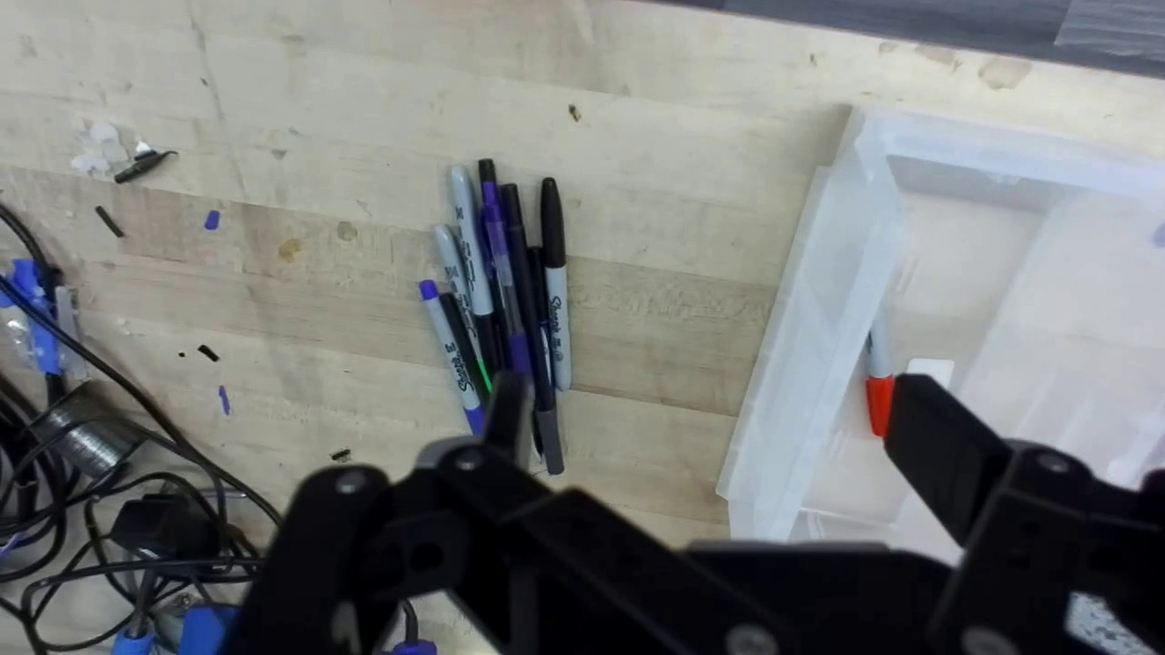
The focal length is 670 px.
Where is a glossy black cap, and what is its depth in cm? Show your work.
Pixel: (552, 203)
Edge pixels: (550, 177), (554, 267)
Span in the image = √((554 − 550)² + (267 − 177)²) = 90 px
Real span ≈ 5.0 cm
Distance from the camera = focal length × real span / span in the image = 670 × 5.0 / 90 = 37.2 cm
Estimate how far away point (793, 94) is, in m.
0.337
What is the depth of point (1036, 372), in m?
0.392
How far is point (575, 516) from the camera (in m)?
0.092
